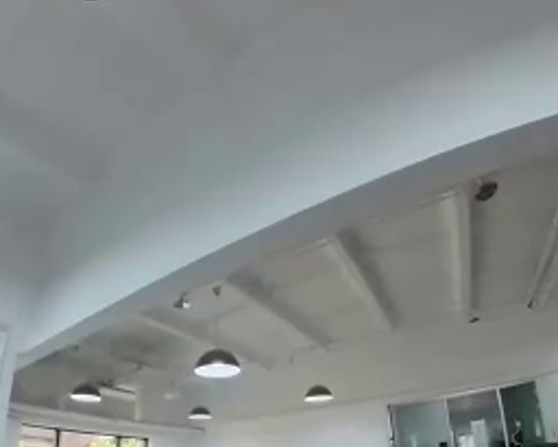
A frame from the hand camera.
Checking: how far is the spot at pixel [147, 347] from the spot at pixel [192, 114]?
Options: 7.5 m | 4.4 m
4.4 m
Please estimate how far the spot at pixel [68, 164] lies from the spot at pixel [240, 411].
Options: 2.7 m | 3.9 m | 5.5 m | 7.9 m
5.5 m
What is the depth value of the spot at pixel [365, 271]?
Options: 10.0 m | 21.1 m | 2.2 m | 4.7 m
4.7 m
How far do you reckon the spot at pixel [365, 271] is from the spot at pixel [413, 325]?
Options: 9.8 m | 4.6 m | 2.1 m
2.1 m
